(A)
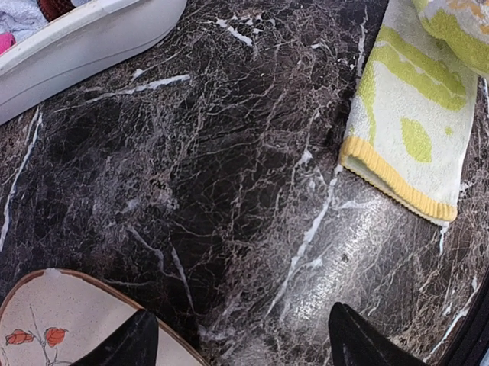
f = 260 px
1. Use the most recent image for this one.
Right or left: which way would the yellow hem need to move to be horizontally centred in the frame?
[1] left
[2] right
[1] left
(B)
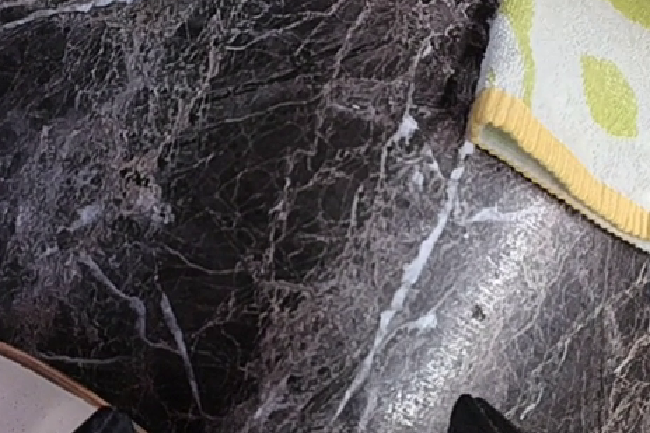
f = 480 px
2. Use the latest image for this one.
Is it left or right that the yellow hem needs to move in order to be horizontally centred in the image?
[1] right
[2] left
[2] left
